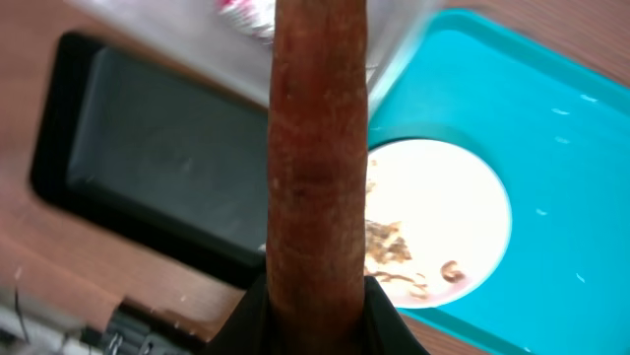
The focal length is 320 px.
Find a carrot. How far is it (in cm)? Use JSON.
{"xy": [318, 111], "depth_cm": 7.1}
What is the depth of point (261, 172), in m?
0.347
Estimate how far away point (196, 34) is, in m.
0.318
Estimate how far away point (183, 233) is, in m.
0.370
